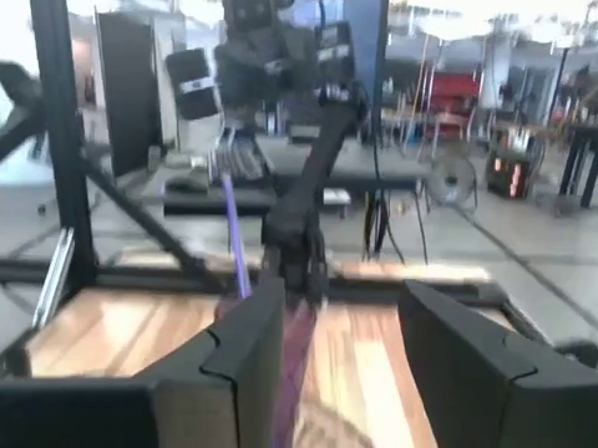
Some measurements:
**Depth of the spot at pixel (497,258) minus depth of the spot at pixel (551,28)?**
-1.24 m

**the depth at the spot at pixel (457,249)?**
3.35 m

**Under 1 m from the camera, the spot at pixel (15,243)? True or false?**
false

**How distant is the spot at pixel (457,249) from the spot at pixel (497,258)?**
0.31 m

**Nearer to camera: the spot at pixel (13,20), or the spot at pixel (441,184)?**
the spot at pixel (13,20)

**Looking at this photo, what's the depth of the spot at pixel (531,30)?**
4.50 m

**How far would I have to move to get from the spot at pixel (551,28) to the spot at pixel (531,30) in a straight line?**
0.21 m

